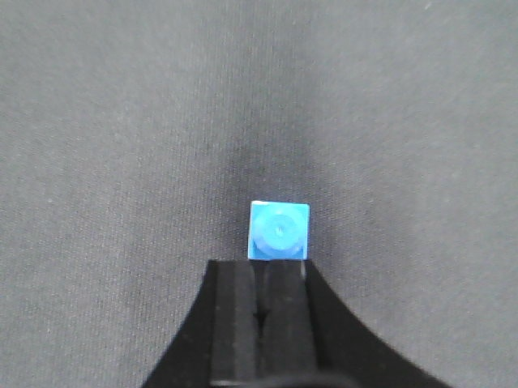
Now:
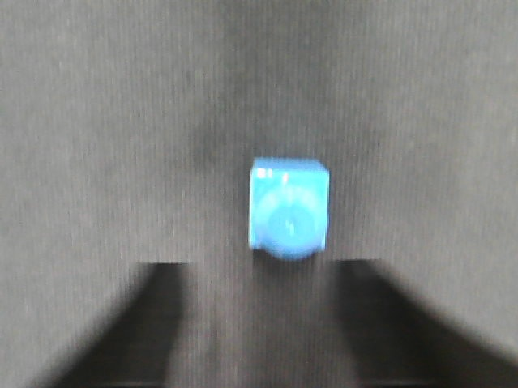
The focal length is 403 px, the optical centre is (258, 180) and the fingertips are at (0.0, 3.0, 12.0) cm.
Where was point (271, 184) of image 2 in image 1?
[265, 206]
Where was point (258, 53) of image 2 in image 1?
[259, 134]
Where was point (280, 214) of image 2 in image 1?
[272, 221]
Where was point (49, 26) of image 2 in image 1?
[113, 110]
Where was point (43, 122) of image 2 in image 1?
[94, 174]
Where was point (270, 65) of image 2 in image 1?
[267, 141]
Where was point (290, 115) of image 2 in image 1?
[281, 176]
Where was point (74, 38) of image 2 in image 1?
[129, 119]
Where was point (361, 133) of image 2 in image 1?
[333, 191]
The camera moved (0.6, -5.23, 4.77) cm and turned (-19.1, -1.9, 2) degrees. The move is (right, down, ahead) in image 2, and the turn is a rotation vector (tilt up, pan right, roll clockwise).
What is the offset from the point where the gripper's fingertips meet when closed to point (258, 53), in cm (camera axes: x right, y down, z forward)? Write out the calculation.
Match in image 1: (259, 134)
Lens distortion: small
Corrected for the turn = (259, 134) rotated by (19.1, 1.9, -2) degrees = (269, -14)
Shift in y = -14 − 53 = -67 px
Pixels from centre = -14 − 180 = -194 px
Depth = (focal length × move down − pixels from centre × move ahead) / shift = (403 × (-5.23) − (-194) × 4.77) / (-67) = (-2107.69 − (-925.38)) / (-67) = -1182.31 / (-67) = 17.6 cm
Right of the camera = (x − centre x) × depth / focal length = (258 − 258) × 17.6 / 403 = 0.0 cm
Down from the camera = (y − centre y) × depth / focal length = (53 − 180) × 17.6 / 403 = -5.5 cm
Offset = (right, down, depth) − fingertips = (0.0, -5.5, 17.6) − (0.0, 3.0, 12.0) = (0.0, -8.5, 5.6) cm
Between the fingers? no
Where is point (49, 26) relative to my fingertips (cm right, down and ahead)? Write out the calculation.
Match in image 1: (113, 110)
Lens distortion: small
Corrected for the turn = (113, 110) rotated by (19.1, 1.9, -2) degrees = (106, -35)
Shift in y = -35 − 26 = -61 px
Pixels from centre = -35 − 180 = -215 px
Depth = (focal length × move down − pixels from centre × move ahead) / shift = (403 × (-5.23) − (-215) × 4.77) / (-61) = (-2107.69 − (-1025.55)) / (-61) = -1082.14 / (-61) = 17.7 cm
Right of the camera ≈ -9.0 cm
Down from the camera ≈ -6.7 cm
Offset = (right, down, depth) − fingertips = (-9.0, -6.7, 17.7) − (0.0, 3.0, 12.0) = (-9.0, -9.7, 5.7) cm
Between the fingers? no
